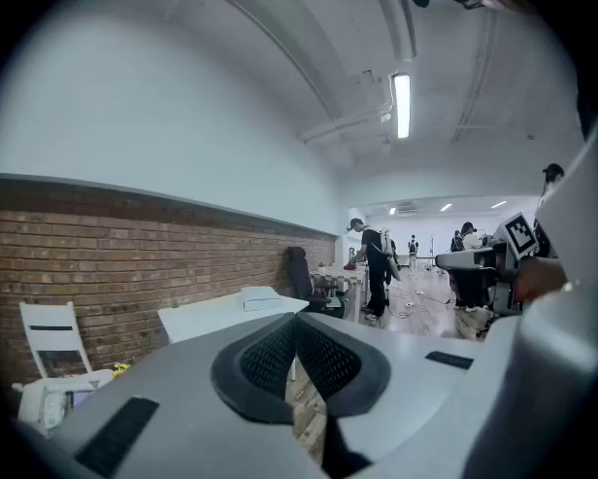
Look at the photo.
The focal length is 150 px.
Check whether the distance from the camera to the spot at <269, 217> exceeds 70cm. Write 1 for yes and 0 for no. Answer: 1
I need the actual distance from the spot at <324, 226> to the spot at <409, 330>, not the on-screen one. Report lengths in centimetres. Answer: 200.7
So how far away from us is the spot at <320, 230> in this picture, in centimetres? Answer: 234.0
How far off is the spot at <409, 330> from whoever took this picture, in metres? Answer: 1.490
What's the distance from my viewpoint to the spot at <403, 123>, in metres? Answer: 1.483
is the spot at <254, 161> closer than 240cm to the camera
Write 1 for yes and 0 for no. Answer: 1
